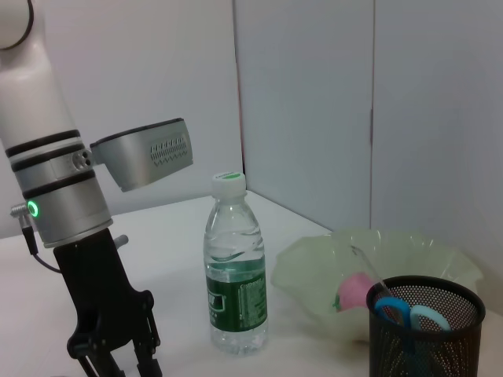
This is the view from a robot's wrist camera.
Prompt: where is the bottle relative to the camera? answer as x, y, z in centimetres, using x right, y down, z forward.
Response: -2.1, 6.4, 44.1

